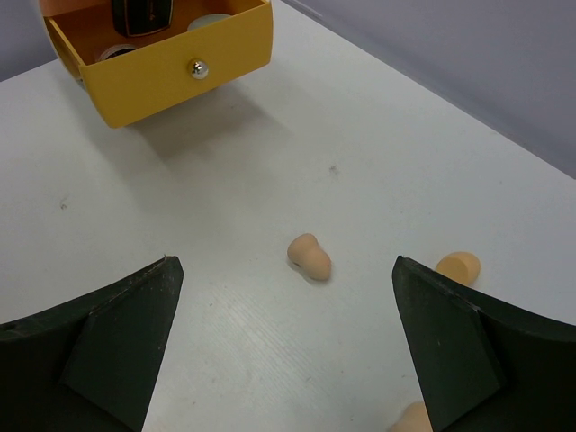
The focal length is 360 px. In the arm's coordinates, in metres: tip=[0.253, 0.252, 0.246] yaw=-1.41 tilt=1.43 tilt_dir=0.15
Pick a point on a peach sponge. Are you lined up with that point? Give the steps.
Peach sponge: at (309, 256)
Spot straight below the gripper: (272, 368)
Offset right in the picture ≈ 0.036 m
Offset up in the picture ≈ 0.111 m
Picture right, in the arm's axes = (cos(yaw), sin(yaw)) = (cos(-1.41), sin(-1.41)) = (0.160, -0.987)
Picture up, in the arm's axes = (-sin(yaw), cos(yaw)) = (0.987, 0.160)
Move = offset right × picture right + offset up × picture up = 0.036 × (0.160, -0.987) + 0.111 × (0.987, 0.160) = (0.115, -0.018) m
Target = tip + move = (0.253, 0.252) + (0.115, -0.018) = (0.368, 0.234) m
Length of the move = √(0.115² + (-0.018)²) = 0.116 m
Lined up (within 0.02 m)? 0.116 ≥ 0.02, so no
